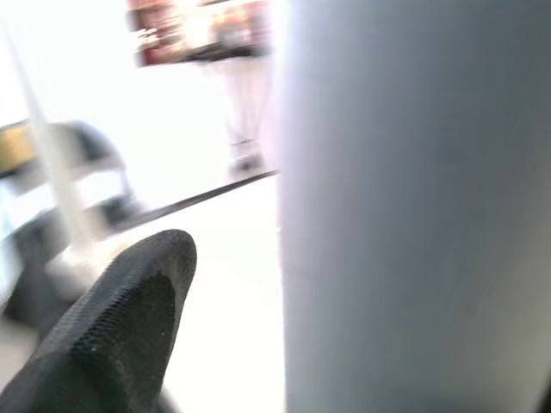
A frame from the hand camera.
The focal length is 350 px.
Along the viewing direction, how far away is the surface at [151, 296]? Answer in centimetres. 7.0 cm.
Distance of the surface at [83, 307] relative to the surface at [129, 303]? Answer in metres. It comes to 0.008 m.
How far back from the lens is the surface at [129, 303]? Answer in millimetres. The camera is 65 mm from the surface at [129, 303].
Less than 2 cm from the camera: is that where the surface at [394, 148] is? No.
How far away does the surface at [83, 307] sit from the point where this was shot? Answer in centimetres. Roughly 6.2 cm from the viewpoint.
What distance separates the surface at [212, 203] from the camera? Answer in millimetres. Close to 474 mm.
